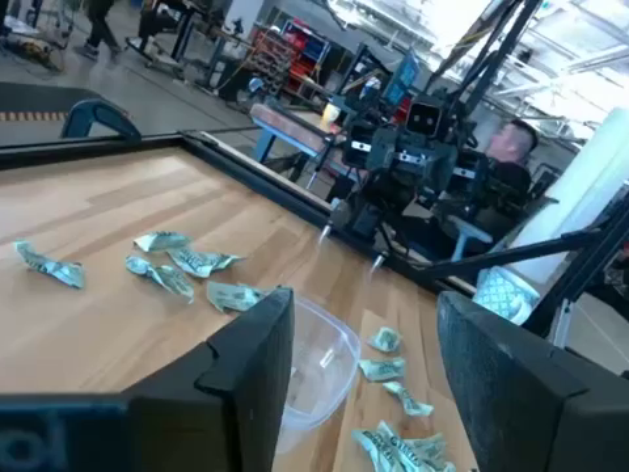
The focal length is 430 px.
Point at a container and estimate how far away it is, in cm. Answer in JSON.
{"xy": [317, 393], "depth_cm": 36.5}
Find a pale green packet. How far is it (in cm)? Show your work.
Location: (66, 270)
Edge pixels: (14, 247), (83, 279)
Size in the image = sqrt((83 - 14)^2 + (279 - 247)^2) = 76 px
True size: about 5.7 cm
Distance from the camera = focal length * true size / size in the image = 430 * 5.7 / 76 = 32.2 cm
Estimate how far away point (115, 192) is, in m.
0.502
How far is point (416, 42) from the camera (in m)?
4.233
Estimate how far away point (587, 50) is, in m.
4.267
